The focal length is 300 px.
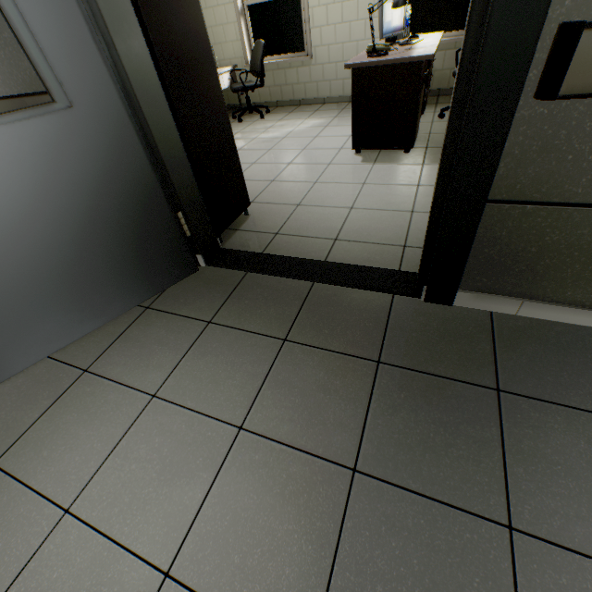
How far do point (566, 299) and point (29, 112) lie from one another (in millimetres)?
2525

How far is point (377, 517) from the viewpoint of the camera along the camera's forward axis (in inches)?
39.6

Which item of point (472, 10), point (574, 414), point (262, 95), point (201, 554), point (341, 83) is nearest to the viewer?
point (472, 10)

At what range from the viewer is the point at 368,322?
64.2 inches

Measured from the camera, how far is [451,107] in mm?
1071

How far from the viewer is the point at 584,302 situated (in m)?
1.38

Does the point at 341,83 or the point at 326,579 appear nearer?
the point at 326,579

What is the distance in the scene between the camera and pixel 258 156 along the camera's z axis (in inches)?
154

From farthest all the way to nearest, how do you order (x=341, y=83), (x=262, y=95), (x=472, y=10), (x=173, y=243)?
1. (x=262, y=95)
2. (x=341, y=83)
3. (x=173, y=243)
4. (x=472, y=10)

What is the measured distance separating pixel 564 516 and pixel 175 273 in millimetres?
2178

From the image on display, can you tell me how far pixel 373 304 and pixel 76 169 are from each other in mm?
1674

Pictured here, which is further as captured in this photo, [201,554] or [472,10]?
[201,554]

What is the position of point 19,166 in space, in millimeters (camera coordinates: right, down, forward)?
(-1208, -569, 1295)

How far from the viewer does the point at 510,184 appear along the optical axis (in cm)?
117

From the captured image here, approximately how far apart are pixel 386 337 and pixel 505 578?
92cm

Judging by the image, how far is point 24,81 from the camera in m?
1.70

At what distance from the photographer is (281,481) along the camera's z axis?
3.68 ft

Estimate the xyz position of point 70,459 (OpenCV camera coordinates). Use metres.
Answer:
(-0.98, 0.71, 1.29)

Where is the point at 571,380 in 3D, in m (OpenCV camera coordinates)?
(1.17, 0.36, 1.25)

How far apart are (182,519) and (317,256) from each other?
1.62 metres

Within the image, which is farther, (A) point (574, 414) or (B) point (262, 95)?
(B) point (262, 95)

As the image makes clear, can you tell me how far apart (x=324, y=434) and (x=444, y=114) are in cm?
456

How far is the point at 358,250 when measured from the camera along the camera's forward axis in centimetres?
212
